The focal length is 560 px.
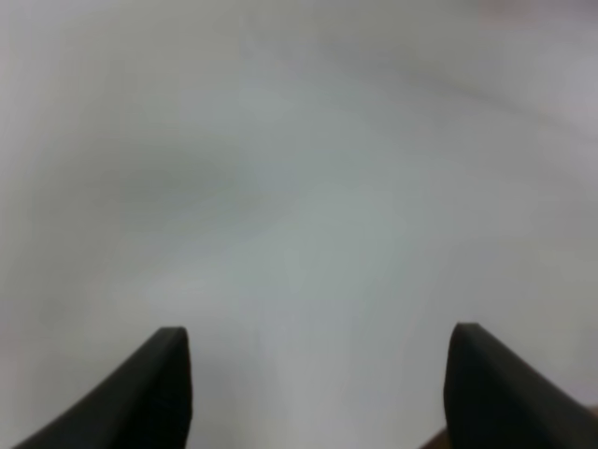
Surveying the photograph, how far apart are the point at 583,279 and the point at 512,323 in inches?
2.54

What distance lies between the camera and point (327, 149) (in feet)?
1.36

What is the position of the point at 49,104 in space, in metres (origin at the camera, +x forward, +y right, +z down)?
(0.401, -0.178, -0.087)

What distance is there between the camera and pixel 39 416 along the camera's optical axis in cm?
33.6

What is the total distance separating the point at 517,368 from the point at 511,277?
1.041 ft

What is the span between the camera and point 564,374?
1.205 ft

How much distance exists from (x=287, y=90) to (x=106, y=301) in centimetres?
19.7

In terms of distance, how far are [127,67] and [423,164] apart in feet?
0.75

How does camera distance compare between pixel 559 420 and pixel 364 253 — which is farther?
pixel 364 253

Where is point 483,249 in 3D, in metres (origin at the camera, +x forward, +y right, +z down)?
(0.405, 0.128, 0.015)

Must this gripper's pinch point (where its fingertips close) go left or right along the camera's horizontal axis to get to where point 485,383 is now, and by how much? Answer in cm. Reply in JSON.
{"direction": "right", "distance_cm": 2.8}

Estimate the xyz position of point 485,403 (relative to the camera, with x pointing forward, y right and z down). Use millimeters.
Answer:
(101, 32, 31)

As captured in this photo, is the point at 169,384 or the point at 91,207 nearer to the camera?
the point at 169,384

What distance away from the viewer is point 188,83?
0.42 metres

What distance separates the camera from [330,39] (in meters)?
0.44

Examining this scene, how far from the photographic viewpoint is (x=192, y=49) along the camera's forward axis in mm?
424

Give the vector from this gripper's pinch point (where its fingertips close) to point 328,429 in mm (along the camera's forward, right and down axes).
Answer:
(222, 11, 92)

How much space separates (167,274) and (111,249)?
0.134 feet

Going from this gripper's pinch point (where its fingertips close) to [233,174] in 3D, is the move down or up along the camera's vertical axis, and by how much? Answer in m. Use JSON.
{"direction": "up", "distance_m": 0.068}

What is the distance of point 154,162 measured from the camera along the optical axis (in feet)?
1.31

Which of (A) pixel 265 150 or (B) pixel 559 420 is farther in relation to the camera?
(A) pixel 265 150

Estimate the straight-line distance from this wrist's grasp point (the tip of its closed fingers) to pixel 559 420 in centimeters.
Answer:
5.3

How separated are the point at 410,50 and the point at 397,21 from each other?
26mm

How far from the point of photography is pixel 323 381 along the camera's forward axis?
1.181 ft

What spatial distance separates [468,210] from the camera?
1.358 feet
